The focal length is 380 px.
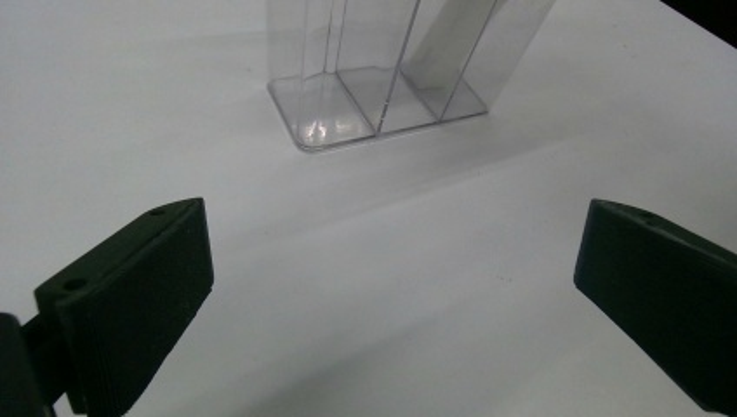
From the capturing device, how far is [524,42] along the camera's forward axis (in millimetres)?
195

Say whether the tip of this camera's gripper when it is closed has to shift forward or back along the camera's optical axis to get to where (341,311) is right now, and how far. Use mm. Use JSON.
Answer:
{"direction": "forward", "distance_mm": 33}

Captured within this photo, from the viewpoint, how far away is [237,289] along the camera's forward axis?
5.56 inches

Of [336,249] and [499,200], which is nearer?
[336,249]

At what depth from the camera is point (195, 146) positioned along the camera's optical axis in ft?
0.580

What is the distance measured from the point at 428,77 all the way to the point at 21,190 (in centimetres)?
17.8

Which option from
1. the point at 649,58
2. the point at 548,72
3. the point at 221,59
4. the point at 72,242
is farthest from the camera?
the point at 649,58

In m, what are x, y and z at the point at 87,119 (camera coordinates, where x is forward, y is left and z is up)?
(0.173, 0.130, 0.042)

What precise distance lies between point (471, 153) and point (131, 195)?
0.169 m

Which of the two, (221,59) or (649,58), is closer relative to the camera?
(221,59)

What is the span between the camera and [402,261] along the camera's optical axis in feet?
0.534

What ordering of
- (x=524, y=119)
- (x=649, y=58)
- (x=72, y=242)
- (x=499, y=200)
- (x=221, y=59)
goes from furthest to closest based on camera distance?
(x=649, y=58)
(x=524, y=119)
(x=221, y=59)
(x=499, y=200)
(x=72, y=242)

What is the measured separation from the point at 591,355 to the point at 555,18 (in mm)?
318

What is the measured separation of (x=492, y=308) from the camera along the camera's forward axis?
0.519 feet

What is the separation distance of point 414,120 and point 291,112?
6.8 cm

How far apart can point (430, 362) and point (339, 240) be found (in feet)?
0.198

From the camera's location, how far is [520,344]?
0.151 metres

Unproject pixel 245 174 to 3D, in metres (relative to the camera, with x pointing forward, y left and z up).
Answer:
(0.173, 0.056, 0.016)

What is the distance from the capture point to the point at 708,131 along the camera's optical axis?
11.18 inches

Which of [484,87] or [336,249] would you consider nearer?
[336,249]

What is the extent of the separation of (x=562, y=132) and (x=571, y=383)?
0.159m

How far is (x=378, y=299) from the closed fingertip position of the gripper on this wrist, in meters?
0.052

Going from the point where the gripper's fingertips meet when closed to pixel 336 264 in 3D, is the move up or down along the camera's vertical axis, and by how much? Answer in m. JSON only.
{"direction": "down", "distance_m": 0.021}

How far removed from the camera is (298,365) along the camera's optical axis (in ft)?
0.426

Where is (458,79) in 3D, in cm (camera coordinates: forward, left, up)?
(19.5, -4.6, 6.7)

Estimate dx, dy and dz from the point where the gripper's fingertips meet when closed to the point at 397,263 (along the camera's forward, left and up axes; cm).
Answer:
(5.0, -0.2, -2.1)

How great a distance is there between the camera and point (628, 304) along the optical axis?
0.270ft
